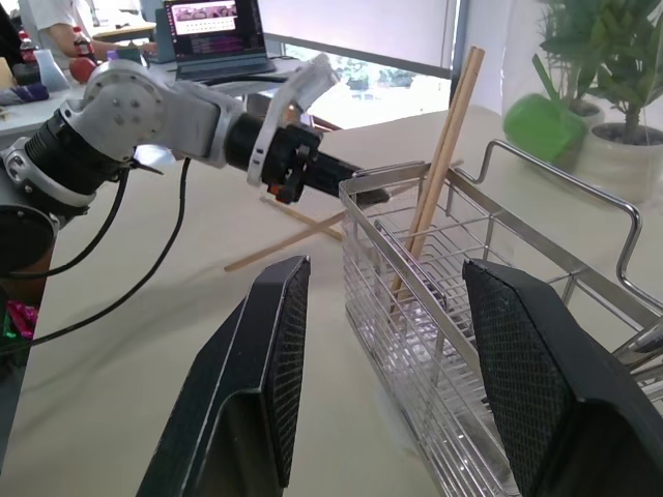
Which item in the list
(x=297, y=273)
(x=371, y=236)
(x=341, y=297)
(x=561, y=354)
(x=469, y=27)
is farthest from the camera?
(x=469, y=27)

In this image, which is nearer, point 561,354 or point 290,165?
point 561,354

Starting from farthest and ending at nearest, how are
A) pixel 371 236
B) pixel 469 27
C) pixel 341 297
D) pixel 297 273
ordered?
pixel 469 27 → pixel 341 297 → pixel 371 236 → pixel 297 273

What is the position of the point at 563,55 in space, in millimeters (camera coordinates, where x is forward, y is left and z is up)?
(505, -295, 241)

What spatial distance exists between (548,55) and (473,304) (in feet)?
1.838

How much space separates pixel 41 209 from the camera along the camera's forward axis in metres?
0.307

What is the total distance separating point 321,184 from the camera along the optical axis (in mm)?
350

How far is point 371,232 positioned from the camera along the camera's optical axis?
0.261 meters

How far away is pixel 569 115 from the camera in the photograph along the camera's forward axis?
52.9cm

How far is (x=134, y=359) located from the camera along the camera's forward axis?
1.157 ft

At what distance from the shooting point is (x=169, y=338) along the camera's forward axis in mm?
368

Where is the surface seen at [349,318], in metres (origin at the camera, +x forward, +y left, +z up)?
(0.372, -0.021, -0.064)

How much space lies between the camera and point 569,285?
20.3 cm

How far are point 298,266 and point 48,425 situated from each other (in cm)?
32.9

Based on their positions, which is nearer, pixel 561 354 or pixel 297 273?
pixel 561 354

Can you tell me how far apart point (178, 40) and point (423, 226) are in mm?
1378

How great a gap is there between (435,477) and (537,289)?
0.228 metres

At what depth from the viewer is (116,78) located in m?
0.286

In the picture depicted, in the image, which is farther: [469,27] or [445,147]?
[469,27]

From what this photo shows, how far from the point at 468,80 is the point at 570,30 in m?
0.307

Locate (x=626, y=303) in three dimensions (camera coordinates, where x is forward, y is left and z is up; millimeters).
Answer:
(180, -134, -25)

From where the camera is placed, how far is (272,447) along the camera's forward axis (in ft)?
0.212

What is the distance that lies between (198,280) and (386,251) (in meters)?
0.257
